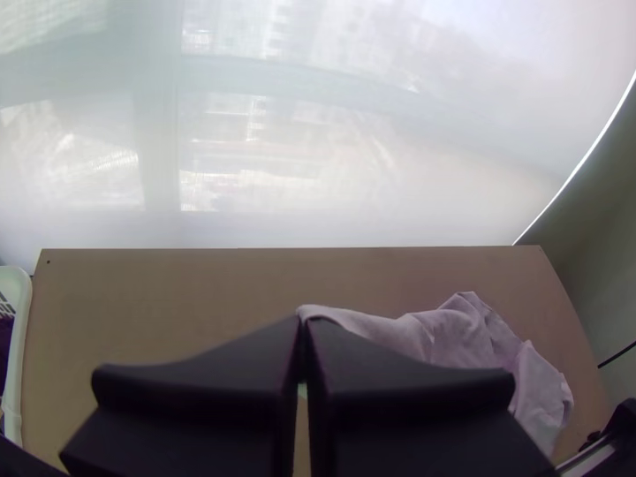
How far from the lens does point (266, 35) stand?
0.40 meters

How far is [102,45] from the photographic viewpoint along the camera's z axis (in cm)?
31.6

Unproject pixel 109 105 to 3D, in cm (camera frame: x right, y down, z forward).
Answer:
(-35.7, -23.5, 40.2)

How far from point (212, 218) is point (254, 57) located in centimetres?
39.0

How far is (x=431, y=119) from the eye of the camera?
23.34 inches

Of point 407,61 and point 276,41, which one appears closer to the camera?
point 276,41

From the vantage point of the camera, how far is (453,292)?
0.53 m

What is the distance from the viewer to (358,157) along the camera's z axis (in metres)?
0.64

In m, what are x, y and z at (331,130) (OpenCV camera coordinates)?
(0.028, -0.212, 0.573)

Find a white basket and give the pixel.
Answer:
(23, 301)

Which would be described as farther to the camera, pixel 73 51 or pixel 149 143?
pixel 149 143

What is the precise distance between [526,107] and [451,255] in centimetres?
45.0

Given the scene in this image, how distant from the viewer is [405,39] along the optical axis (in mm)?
440

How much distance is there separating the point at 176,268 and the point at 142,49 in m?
0.35

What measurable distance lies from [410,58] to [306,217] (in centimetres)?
44.6

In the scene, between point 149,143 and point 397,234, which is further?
point 397,234

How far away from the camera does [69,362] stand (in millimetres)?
266

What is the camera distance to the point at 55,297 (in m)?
0.31
